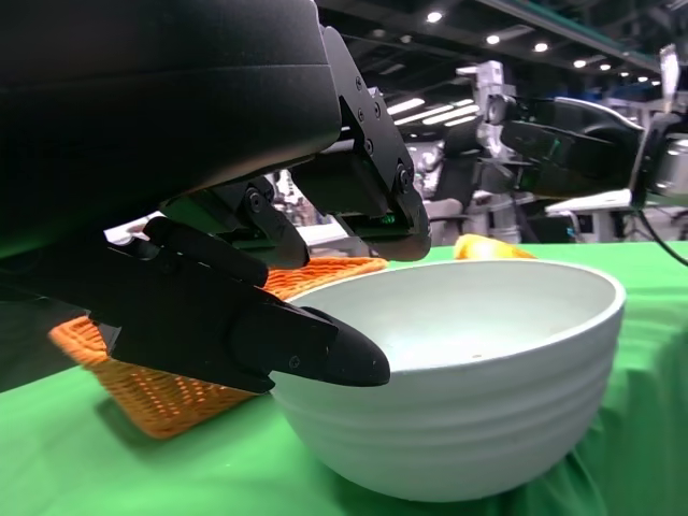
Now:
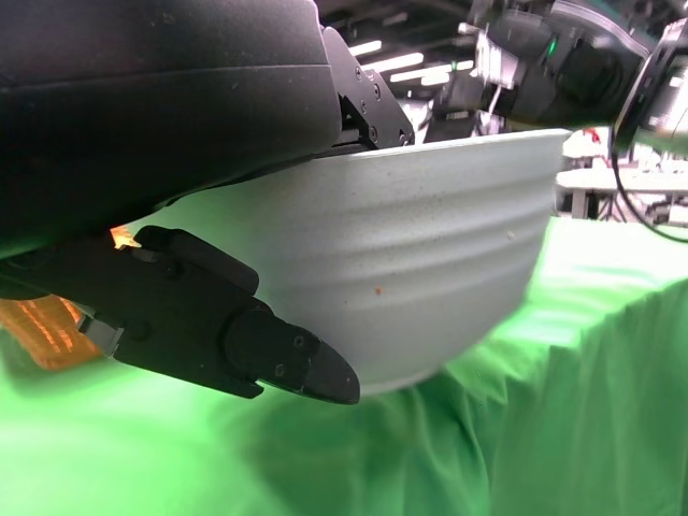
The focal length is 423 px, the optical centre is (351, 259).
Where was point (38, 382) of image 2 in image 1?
[155, 451]
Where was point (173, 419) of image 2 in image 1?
[294, 474]
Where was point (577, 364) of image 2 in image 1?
[656, 384]
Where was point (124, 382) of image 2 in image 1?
[234, 444]
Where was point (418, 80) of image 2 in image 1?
[420, 121]
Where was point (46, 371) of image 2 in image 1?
[158, 439]
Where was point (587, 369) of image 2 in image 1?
[665, 389]
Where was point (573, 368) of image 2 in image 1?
[652, 389]
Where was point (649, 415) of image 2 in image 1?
out of view
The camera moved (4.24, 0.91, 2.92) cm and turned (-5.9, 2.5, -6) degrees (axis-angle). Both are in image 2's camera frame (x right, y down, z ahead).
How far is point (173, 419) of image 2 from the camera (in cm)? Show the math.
Same point in image 1: (294, 474)
Lens distortion: small
Without the rotation = (294, 474) rotated by (5.9, -2.5, 6) degrees = (259, 416)
Parallax in x = 259 - 173 = 86 px
Pixels from centre = 259 - 351 = -92 px
Depth = (focal length · move right - pixels from centre · move ahead) / parallax = (423 · 4.24 - (-92) · 2.92) / 86 = (1793.52 - (-268.64)) / 86 = 2062.16 / 86 = 24.0 cm
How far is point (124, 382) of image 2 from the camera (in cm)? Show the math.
Same point in image 1: (234, 444)
Lens distortion: small
Without the rotation = (234, 444) rotated by (5.9, -2.5, 6) degrees = (203, 383)
Parallax in x = 203 - 124 = 79 px
Pixels from centre = 203 - 351 = -148 px
Depth = (focal length · move right - pixels from centre · move ahead) / parallax = (423 · 4.24 - (-148) · 2.92) / 79 = (1793.52 - (-432.16)) / 79 = 2225.68 / 79 = 28.2 cm
